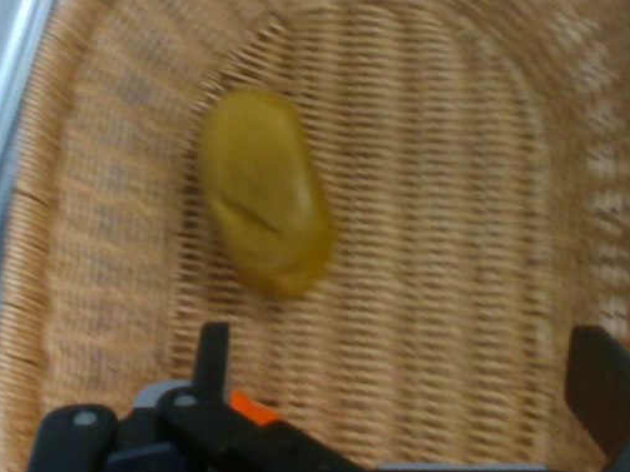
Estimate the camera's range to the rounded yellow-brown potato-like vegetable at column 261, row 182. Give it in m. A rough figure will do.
0.31 m
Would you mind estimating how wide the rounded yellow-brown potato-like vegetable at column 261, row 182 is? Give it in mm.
46 mm
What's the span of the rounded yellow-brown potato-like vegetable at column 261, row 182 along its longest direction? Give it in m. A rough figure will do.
0.09 m
